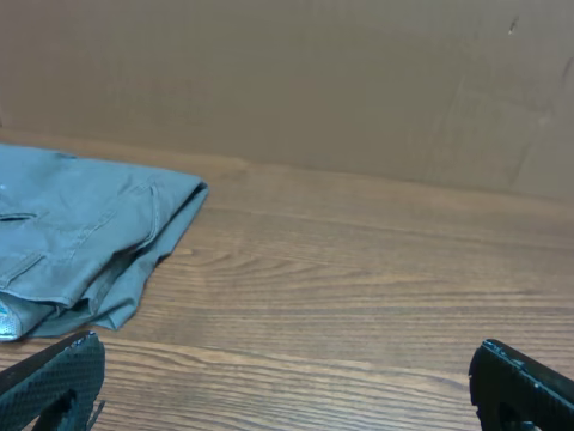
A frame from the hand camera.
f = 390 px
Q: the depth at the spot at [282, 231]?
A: About 0.447 meters.
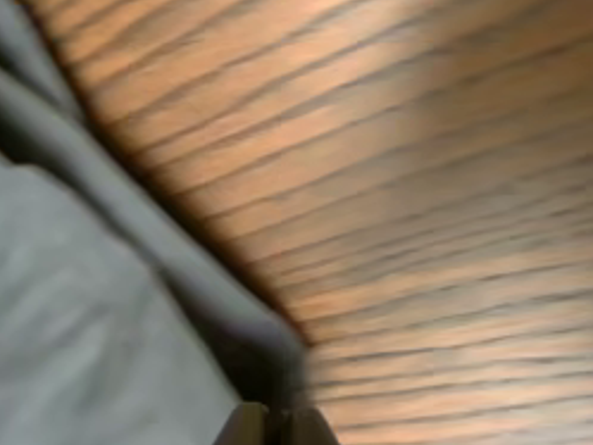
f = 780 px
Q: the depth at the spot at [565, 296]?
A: About 0.198 meters.
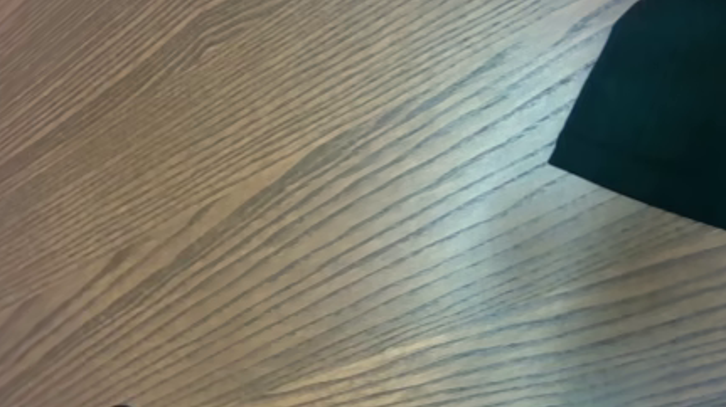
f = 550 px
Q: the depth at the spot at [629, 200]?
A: About 0.250 meters.
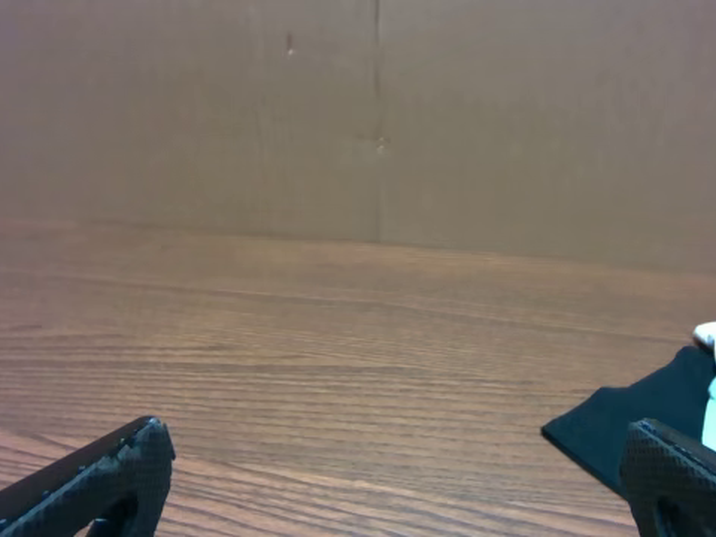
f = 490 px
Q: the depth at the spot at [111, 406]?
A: About 0.377 meters.
